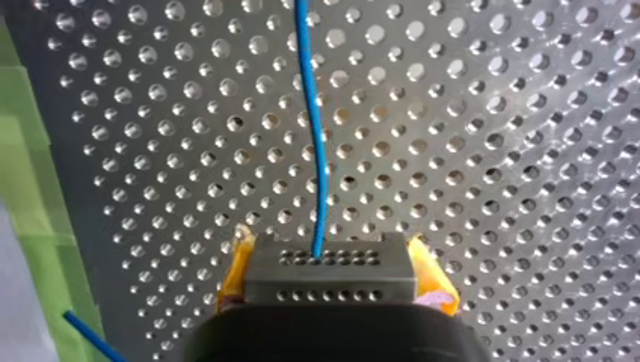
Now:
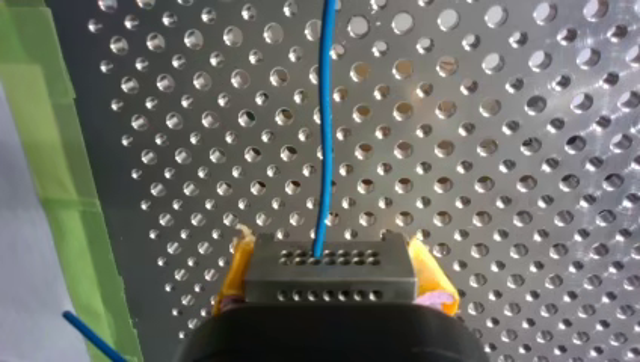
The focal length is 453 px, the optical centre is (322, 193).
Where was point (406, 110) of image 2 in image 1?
[382, 113]
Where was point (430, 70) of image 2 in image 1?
[402, 75]
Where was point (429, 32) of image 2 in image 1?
[399, 42]
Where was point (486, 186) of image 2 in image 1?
[456, 179]
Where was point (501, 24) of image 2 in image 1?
[463, 34]
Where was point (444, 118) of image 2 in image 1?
[417, 119]
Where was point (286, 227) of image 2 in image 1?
[273, 225]
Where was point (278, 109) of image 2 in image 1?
[264, 115]
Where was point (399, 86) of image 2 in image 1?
[375, 91]
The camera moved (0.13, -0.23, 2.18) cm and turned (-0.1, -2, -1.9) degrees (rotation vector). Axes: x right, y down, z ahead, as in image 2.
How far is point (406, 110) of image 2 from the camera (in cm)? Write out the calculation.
Same point in image 1: (382, 113)
Lens distortion: small
Without the rotation = (382, 113) rotated by (0.1, 2, 1.9) degrees = (401, 114)
Parallax in x = 401 - 406 = -5 px, too small to triangulate
Depth by eye ≈ 22.4 cm
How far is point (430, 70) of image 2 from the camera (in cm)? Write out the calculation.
Same point in image 1: (402, 75)
Lens distortion: small
Without the rotation = (402, 75) rotated by (0.1, 2, 1.9) degrees = (422, 76)
Parallax in x = 422 - 430 = -8 px, too small to triangulate
Depth by eye ≈ 21.2 cm
